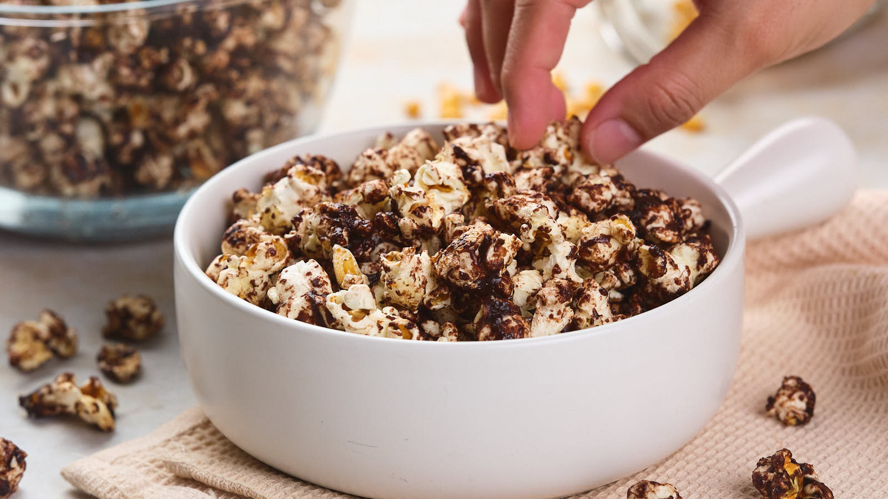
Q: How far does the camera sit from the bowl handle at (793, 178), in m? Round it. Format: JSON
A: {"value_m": 0.48}
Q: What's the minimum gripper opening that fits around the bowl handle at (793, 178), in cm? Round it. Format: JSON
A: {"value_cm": 3}
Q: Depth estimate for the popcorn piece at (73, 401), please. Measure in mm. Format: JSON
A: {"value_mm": 450}
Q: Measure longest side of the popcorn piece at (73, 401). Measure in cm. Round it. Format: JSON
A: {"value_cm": 3}
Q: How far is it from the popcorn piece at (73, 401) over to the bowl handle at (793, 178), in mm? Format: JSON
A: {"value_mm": 249}
